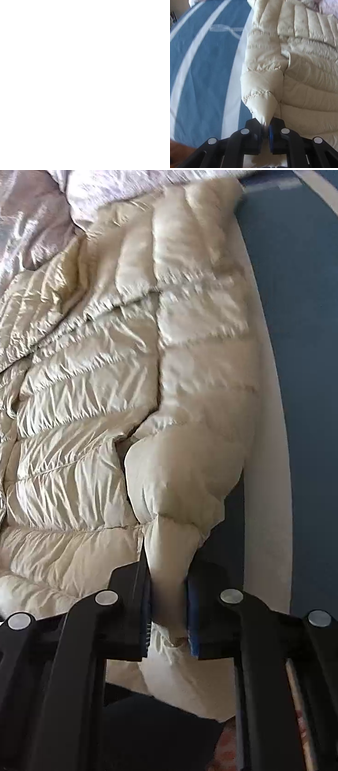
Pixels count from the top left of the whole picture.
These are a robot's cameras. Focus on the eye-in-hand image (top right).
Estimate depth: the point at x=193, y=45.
9.6 inches

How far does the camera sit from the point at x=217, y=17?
11.7 inches

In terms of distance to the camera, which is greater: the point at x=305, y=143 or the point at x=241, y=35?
the point at x=241, y=35

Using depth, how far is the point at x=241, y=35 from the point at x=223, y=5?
8.3 inches

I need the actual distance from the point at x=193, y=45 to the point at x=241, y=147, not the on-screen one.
11.0 inches

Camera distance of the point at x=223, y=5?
13.0 inches

